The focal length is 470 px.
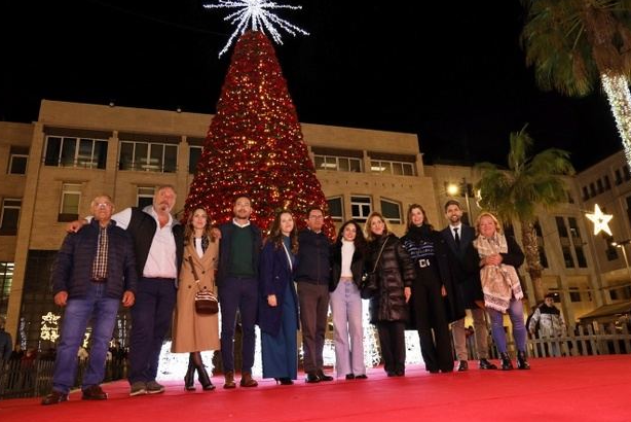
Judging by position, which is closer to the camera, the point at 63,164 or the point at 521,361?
the point at 521,361

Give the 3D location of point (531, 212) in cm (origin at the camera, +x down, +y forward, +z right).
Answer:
(7, 2086, 957)

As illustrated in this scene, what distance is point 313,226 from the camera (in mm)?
6687

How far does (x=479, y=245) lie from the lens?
6.66 meters

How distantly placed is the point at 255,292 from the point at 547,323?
30.8 feet

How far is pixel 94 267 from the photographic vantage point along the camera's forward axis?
17.0 ft

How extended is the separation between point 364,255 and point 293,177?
5546 millimetres

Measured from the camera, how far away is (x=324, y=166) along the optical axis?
3115 cm

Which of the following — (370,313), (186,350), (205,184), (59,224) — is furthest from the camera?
(59,224)

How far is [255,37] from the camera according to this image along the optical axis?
13.7 m

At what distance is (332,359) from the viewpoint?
1217 centimetres

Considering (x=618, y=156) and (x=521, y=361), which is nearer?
(x=521, y=361)

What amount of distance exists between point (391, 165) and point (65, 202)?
20.3 metres

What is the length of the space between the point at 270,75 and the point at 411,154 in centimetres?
2132

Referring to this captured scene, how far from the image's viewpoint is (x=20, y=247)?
23718 mm

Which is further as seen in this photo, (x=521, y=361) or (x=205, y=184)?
(x=205, y=184)

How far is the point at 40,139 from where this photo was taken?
2593 centimetres

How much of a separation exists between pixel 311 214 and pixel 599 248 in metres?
39.4

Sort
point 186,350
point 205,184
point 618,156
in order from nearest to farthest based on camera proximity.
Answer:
1. point 186,350
2. point 205,184
3. point 618,156

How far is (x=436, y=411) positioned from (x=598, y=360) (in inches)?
243

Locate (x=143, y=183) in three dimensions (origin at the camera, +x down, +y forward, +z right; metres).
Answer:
(-1.54, 27.06, -9.76)

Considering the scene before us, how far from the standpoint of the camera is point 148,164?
1098 inches

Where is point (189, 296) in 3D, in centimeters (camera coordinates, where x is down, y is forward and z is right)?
(103, 572, -151)
